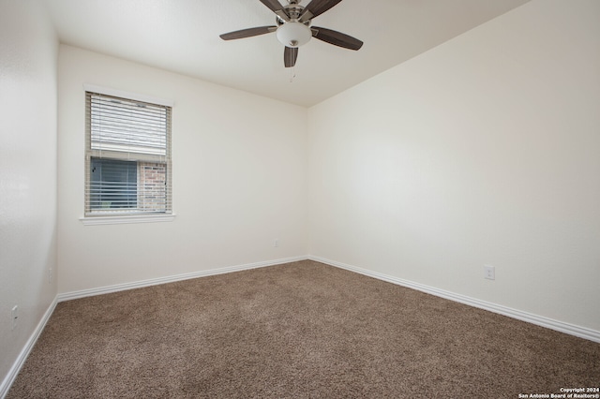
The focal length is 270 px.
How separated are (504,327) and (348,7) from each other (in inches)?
110

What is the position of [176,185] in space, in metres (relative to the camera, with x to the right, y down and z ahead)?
(-1.50, -0.17, 3.23)

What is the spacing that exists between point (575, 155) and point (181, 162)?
3.69 m

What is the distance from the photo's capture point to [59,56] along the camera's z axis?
260cm

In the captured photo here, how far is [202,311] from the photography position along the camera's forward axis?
7.70ft

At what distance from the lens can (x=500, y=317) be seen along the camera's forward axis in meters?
2.19

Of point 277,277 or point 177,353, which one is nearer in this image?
point 177,353

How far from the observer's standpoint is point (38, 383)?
1.42m

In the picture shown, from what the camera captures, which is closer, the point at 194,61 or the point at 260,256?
the point at 194,61

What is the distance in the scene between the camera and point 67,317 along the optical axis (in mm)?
2207

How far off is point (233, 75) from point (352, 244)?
8.80 feet

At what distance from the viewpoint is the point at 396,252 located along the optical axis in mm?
3115

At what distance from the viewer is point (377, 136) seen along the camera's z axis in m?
3.34

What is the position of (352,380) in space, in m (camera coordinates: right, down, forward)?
(0.28, 0.98, 1.43)

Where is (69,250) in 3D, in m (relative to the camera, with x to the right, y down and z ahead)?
(-2.29, 0.51, 2.64)

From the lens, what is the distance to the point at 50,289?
2.30m

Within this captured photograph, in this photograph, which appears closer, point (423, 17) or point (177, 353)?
point (177, 353)

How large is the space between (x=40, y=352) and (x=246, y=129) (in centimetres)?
300

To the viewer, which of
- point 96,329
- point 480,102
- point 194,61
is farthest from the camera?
point 194,61

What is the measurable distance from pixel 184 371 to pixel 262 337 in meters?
0.55

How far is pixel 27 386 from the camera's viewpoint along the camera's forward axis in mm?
1392

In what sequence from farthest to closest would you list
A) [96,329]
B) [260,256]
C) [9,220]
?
[260,256], [96,329], [9,220]

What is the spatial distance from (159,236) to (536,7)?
4.12m
